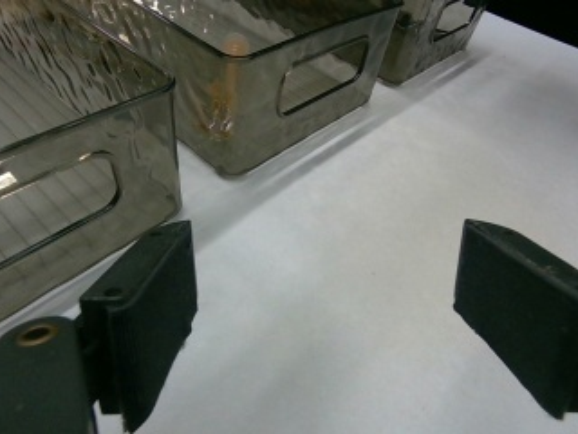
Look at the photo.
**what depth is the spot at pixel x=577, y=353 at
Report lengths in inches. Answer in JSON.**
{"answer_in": 2.6}

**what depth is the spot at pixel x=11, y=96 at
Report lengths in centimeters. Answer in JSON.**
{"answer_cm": 25.5}

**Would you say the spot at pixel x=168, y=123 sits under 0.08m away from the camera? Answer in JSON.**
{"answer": false}

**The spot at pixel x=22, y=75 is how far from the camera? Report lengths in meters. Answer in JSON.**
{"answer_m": 0.272}

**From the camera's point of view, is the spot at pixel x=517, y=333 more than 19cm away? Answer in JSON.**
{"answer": false}

